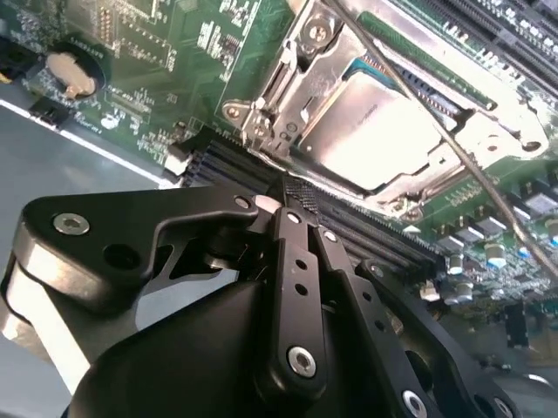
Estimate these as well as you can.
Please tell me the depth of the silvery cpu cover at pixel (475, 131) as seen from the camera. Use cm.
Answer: 11 centimetres
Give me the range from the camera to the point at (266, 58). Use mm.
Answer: 118 millimetres
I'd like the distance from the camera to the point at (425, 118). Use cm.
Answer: 11 centimetres
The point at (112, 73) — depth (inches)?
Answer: 6 inches
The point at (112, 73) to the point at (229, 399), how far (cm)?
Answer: 14 centimetres
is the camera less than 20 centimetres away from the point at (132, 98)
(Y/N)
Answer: Y
